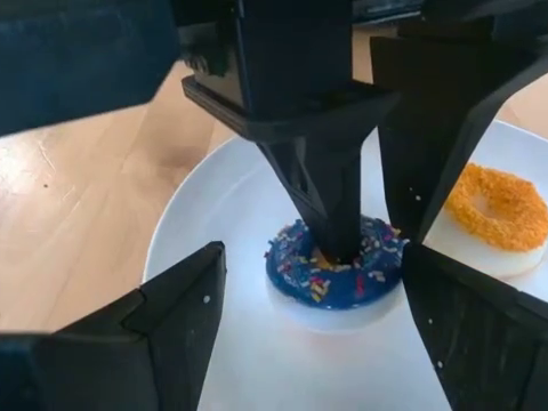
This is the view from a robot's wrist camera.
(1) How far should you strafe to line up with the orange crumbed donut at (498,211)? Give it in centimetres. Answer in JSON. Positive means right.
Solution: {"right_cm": 7.5}
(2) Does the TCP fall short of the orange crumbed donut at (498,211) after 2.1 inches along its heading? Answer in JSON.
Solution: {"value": false}
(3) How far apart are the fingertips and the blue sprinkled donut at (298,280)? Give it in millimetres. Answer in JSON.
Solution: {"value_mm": 7}
